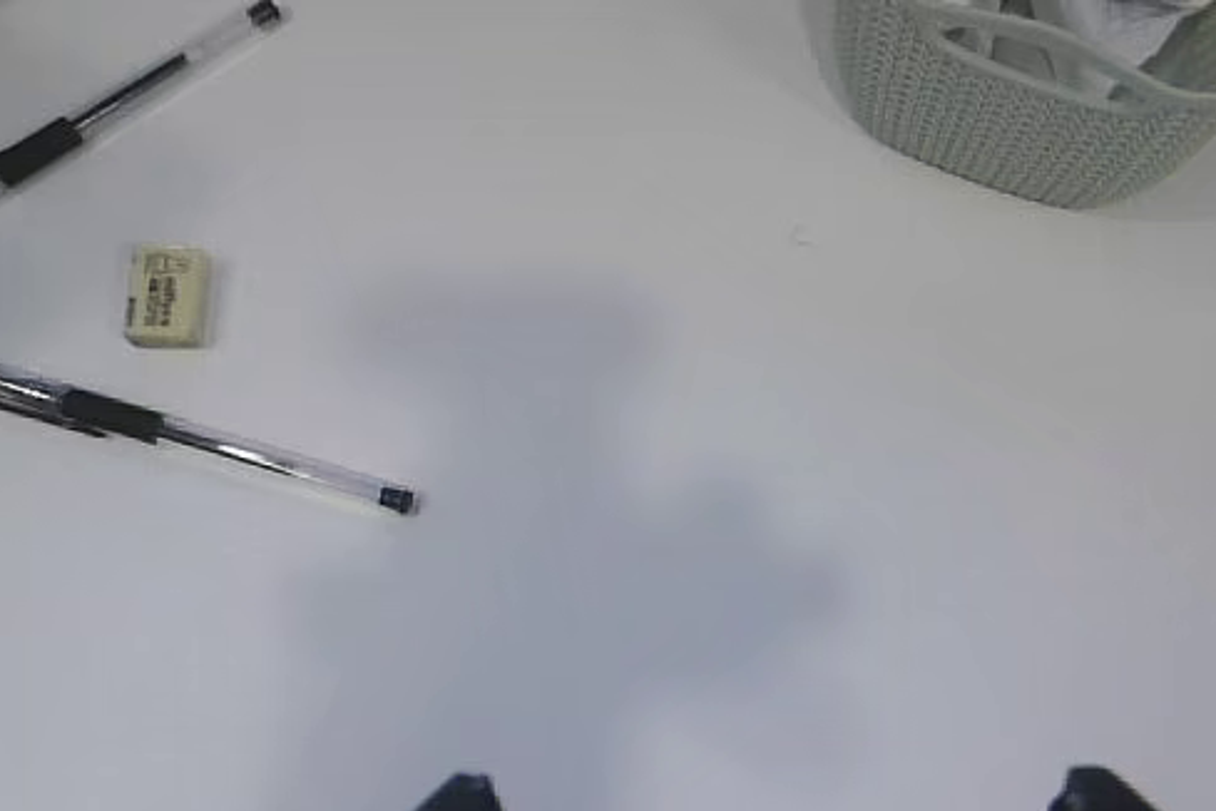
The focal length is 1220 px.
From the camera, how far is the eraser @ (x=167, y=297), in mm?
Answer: I'd estimate 405 mm.
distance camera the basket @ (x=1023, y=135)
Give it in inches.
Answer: Close to 16.4 in.
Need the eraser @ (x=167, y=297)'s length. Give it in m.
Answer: 0.035 m.
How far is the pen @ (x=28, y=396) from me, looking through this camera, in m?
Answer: Looks like 0.395 m.
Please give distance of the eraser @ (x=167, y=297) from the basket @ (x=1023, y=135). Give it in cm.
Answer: About 28.9 cm apart.
